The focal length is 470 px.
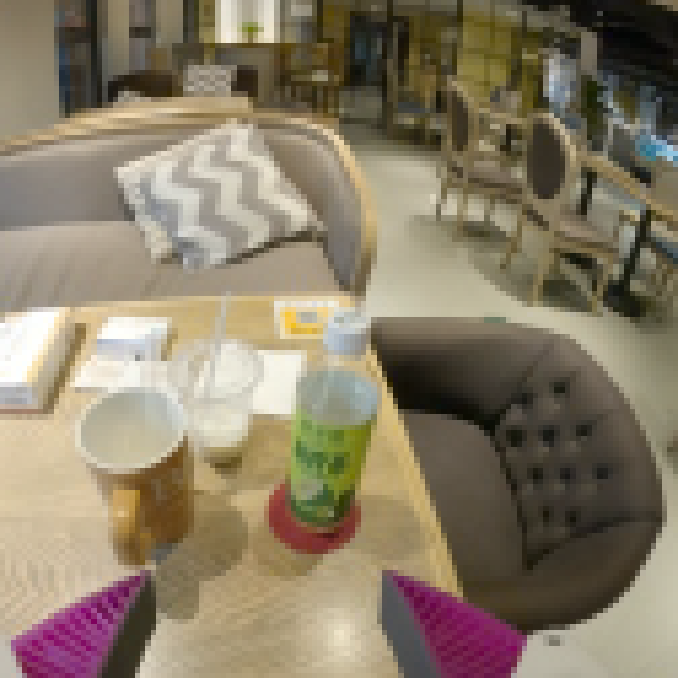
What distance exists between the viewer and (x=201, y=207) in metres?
1.220

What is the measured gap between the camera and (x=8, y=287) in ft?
3.550

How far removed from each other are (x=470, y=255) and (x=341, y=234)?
1739 mm

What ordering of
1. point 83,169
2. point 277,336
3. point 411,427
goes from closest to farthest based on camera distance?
1. point 277,336
2. point 411,427
3. point 83,169

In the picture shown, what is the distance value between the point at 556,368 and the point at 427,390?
261mm

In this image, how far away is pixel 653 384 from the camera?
2.004 meters

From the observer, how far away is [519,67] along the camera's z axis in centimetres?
543.2

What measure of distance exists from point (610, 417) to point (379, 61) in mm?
6132

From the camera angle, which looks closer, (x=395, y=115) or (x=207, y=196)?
(x=207, y=196)

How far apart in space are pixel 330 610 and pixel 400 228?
2799 millimetres

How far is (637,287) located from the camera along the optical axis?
2.926 meters

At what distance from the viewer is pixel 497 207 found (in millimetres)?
3708

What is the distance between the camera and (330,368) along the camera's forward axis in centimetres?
31.0

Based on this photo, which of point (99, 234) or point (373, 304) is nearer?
point (99, 234)

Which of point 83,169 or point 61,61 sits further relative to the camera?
point 61,61

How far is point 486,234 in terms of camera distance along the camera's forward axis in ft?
10.238

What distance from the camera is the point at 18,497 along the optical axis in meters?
0.381

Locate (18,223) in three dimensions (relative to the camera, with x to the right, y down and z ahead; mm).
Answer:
(-1090, -450, 1334)

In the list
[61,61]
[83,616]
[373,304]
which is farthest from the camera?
[61,61]

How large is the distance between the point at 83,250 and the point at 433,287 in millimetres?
1677

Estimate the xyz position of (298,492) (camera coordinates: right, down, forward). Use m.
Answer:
(-0.033, 0.129, 0.383)

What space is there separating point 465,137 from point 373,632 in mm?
2802

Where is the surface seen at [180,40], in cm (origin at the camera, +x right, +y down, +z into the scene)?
(-187.9, -405.4, 501.9)
